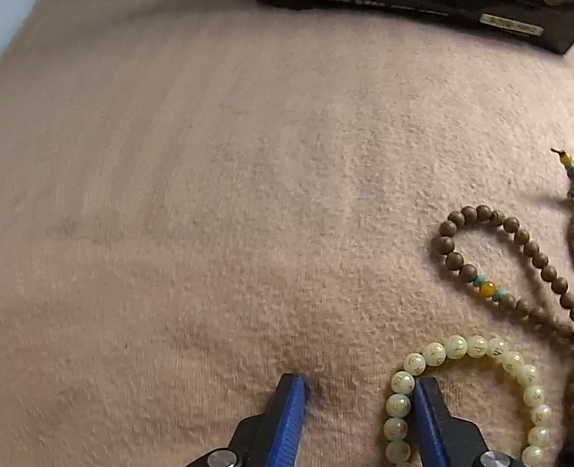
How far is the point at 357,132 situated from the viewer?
6.50 inches

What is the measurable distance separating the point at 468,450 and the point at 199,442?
8.0cm

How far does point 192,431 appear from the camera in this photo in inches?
4.26

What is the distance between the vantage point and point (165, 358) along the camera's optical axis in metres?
0.12

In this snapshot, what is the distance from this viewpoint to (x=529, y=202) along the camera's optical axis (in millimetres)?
142

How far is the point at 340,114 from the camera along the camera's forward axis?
0.17m

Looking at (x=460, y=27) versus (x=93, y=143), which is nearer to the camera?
(x=93, y=143)

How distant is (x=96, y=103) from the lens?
194 mm

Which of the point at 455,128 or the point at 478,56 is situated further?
the point at 478,56

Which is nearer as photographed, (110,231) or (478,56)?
(110,231)

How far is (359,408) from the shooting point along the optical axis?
0.354 ft

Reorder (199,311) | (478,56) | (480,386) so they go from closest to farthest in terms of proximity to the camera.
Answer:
(480,386)
(199,311)
(478,56)

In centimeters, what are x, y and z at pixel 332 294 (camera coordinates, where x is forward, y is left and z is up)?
(12.8, -1.5, -2.0)

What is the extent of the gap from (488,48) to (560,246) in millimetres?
148

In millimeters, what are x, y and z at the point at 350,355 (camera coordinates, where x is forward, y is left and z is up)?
(117, -20, -38)

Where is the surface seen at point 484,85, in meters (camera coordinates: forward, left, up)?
(0.183, -0.104, 0.086)

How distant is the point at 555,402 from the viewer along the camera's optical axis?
100mm

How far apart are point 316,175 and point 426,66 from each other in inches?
4.02

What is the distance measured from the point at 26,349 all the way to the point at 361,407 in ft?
0.43

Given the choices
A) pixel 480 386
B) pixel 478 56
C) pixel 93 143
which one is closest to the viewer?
pixel 480 386

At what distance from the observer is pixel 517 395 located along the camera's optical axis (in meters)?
0.10

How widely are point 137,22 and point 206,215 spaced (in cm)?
19.9

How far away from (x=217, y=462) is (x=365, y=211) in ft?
0.33
